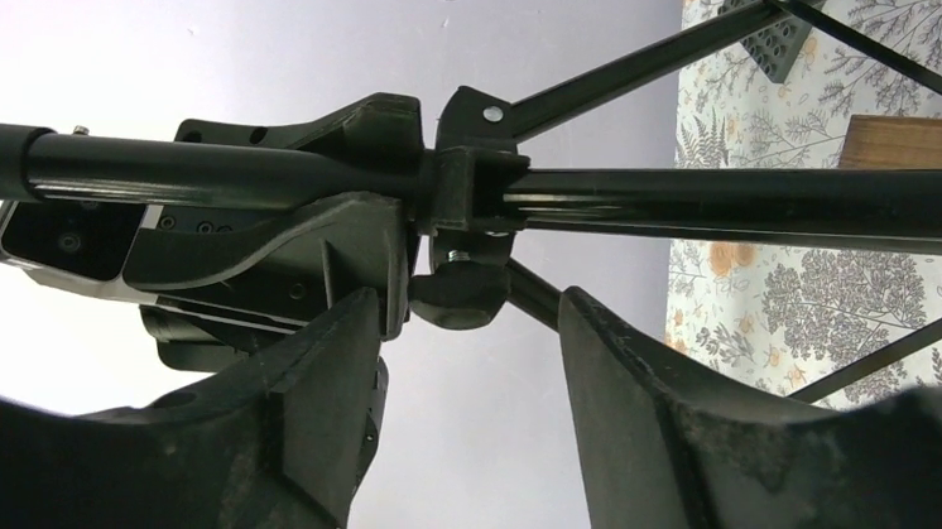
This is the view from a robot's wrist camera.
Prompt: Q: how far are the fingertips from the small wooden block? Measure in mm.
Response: 259 millimetres.

